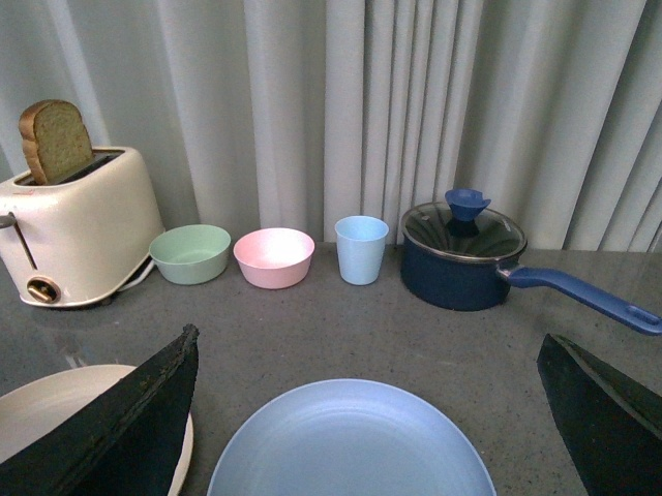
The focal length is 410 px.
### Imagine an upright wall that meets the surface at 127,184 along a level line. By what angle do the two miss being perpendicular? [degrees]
87 deg

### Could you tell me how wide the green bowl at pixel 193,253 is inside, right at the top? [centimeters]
10.6 centimetres

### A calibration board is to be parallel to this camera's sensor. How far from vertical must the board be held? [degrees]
30 deg

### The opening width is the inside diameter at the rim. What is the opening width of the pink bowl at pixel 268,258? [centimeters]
10.6 centimetres

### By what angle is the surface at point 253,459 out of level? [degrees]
38 deg

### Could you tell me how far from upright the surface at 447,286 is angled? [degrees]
5 deg

